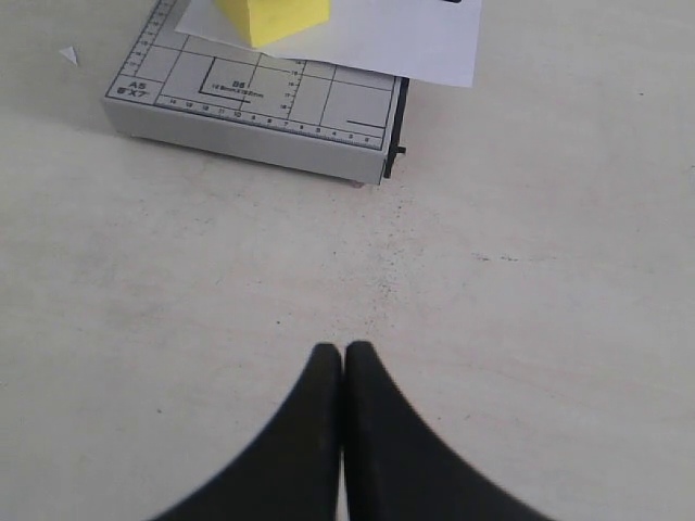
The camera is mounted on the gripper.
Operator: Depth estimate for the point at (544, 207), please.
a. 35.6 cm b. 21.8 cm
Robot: a
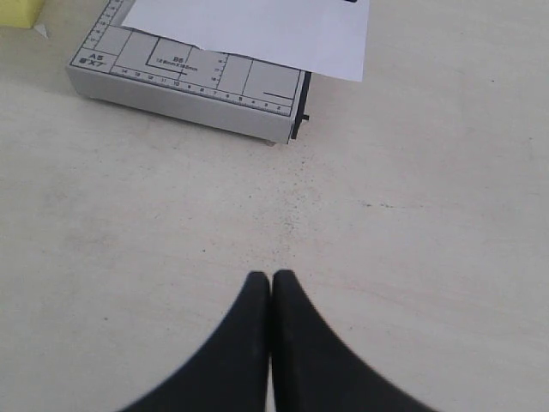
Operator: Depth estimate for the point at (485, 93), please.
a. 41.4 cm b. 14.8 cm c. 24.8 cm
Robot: a
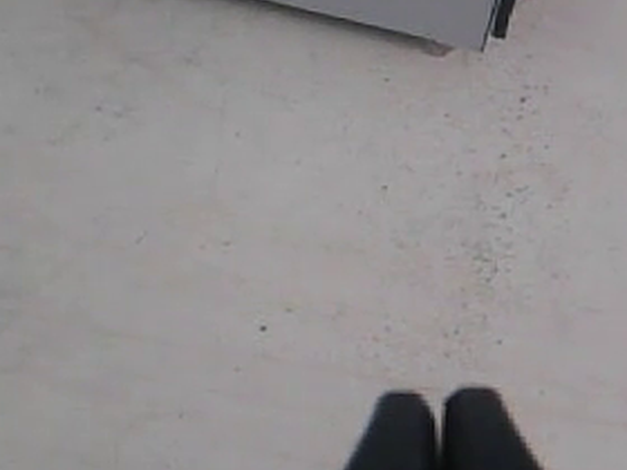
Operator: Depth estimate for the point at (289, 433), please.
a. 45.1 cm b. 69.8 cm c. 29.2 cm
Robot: c
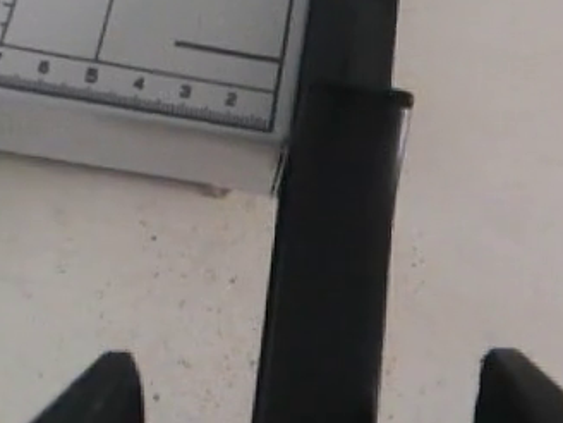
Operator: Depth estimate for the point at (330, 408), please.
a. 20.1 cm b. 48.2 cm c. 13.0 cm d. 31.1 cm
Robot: c
